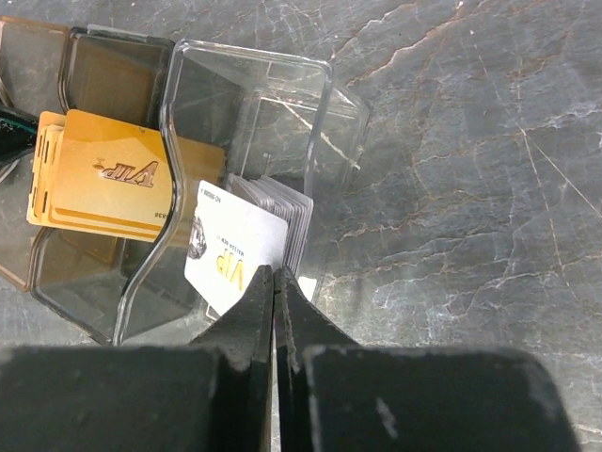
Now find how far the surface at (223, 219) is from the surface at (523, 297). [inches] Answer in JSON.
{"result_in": 5.4}
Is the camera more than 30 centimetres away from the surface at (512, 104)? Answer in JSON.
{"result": false}
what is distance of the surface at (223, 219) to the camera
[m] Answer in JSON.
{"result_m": 0.174}
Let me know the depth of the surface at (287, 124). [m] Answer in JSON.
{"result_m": 0.232}
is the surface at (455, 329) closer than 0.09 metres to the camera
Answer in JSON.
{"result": false}
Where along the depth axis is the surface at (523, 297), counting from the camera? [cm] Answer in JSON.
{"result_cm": 18.5}
